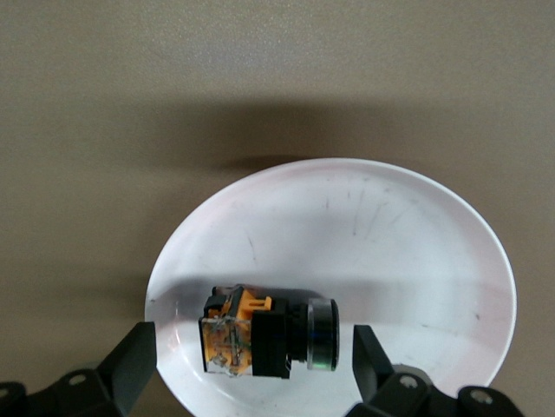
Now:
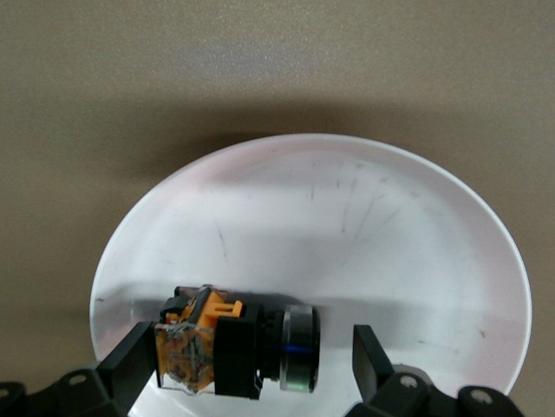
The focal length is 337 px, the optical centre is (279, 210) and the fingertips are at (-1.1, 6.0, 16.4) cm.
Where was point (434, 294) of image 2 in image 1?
[434, 284]
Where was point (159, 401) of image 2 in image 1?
[200, 386]
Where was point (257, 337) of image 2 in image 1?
[287, 326]
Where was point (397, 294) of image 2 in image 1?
[402, 285]
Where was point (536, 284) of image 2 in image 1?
[522, 272]
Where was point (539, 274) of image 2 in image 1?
[524, 263]
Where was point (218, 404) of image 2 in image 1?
[253, 384]
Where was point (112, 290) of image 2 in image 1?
[161, 292]
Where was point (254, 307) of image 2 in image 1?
[282, 301]
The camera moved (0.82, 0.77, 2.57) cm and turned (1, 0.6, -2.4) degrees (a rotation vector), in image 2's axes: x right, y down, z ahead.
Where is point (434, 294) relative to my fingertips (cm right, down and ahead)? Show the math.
Same point in image 1: (434, 284)
Lens distortion: small
Without the rotation = (434, 284) rotated by (-1, -0.6, 2.4) degrees = (427, 296)
Parallax in x = 427 − 434 = -7 px, too small to triangulate
Depth by eye ≈ 15.3 cm
Right of the camera = (x − centre x) × depth ÷ focal length = (434 − 279) × 15.3 ÷ 337 = 7.0 cm
Down from the camera = (y − centre y) × depth ÷ focal length = (294 − 210) × 15.3 ÷ 337 = 3.8 cm
From the fingertips = (right, down, depth) − fingertips = (7.0, 3.8, 15.3) − (-1.1, 6.0, 16.4) = (8.1, -2.2, -1.1) cm
Would the fingertips close on that exact spot? no
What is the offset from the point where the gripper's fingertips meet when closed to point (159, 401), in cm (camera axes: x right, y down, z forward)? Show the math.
Same point in image 1: (200, 386)
Lens distortion: small
Without the rotation = (200, 386) rotated by (-1, -0.6, 2.4) degrees = (188, 390)
Parallax in x = 188 − 159 = 29 px
Pixels from centre = 188 − 279 = -91 px
Depth = (focal length × move right − pixels from centre × move ahead) ÷ parallax = (337 × 0.82 − (-91) × 2.57) ÷ 29 = (276.34 − (-233.87)) ÷ 29 = 510.21 ÷ 29 = 17.6 cm
Right of the camera ≈ -6.4 cm
Down from the camera ≈ 10.1 cm
From the fingertips = (right, down, depth) − fingertips = (-6.4, 10.1, 17.6) − (-1.1, 6.0, 16.4) = (-5.3, 4.1, 1.2) cm
Would the fingertips close on that exact spot? no
